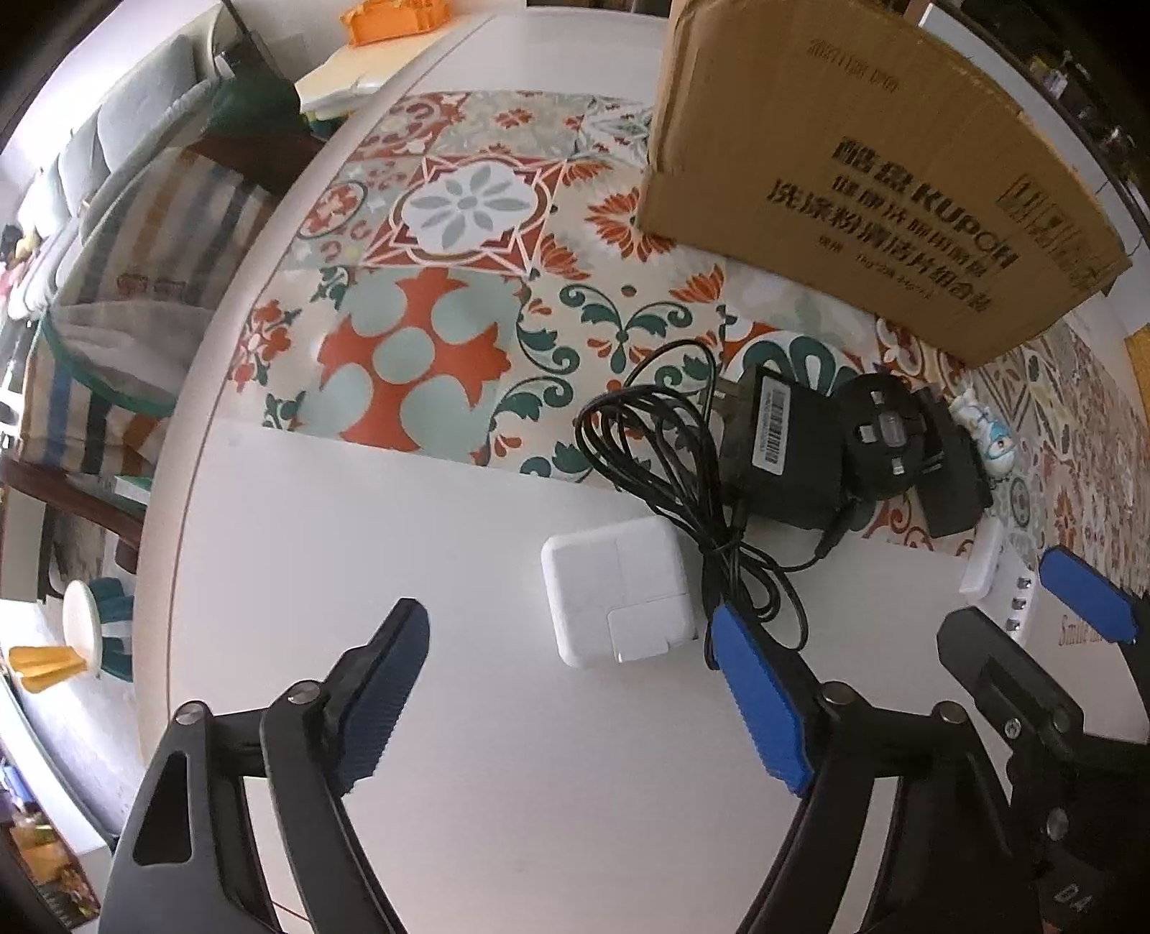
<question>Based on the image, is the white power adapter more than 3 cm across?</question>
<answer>yes</answer>
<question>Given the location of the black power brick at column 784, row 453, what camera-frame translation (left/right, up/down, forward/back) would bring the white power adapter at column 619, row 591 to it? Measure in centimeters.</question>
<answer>right 5.8 cm; up 4.3 cm; forward 0.6 cm</answer>
